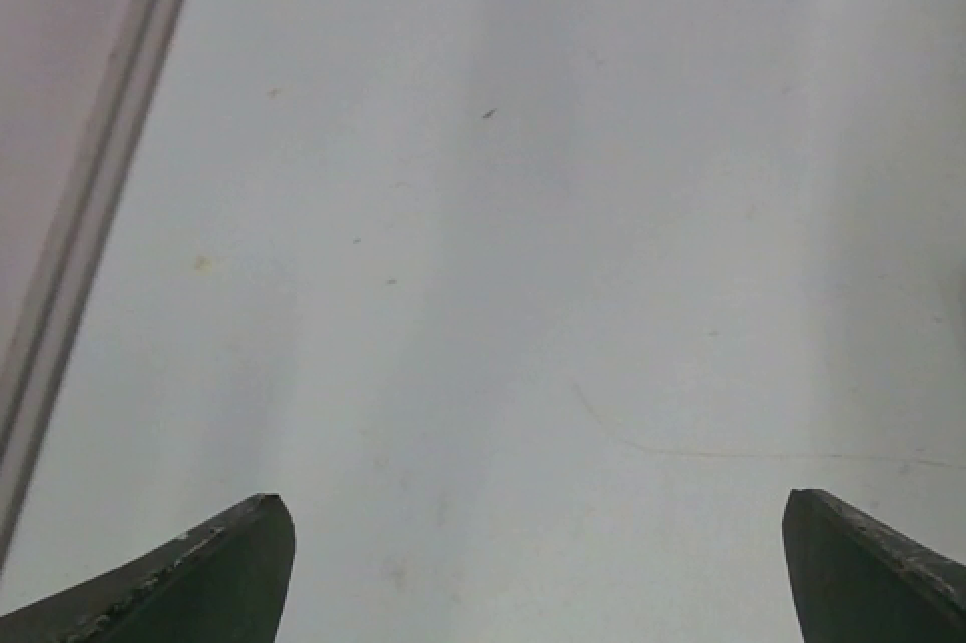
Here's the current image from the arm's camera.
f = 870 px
how far do I still have to push forward to be even with the metal frame rail near x=69, y=265
A. 26.2 cm
B. 13.9 cm
C. 49.5 cm
D. 93.6 cm
-> A
Left of the end effector or right of it, where's the metal frame rail near x=69, y=265?
A. right
B. left
-> B
